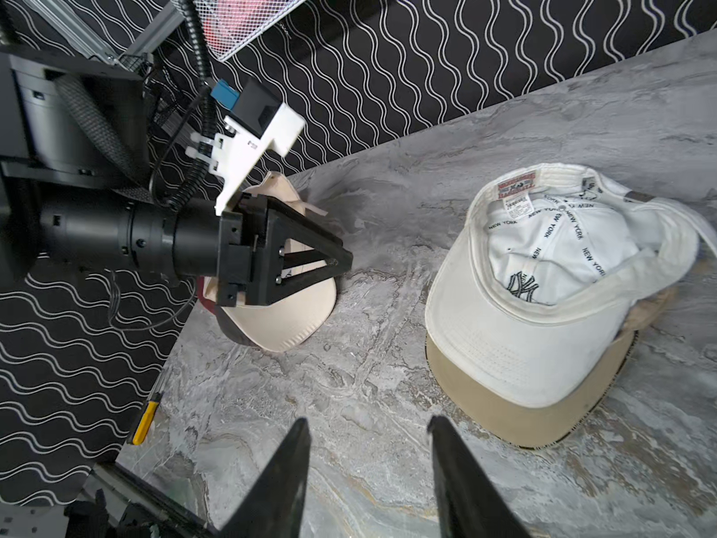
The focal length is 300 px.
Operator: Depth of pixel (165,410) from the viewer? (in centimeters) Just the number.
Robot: 63.3
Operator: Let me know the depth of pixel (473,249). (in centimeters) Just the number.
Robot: 35.4
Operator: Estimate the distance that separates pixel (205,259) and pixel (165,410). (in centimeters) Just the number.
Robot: 55.4
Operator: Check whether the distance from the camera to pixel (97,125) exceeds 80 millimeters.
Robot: yes
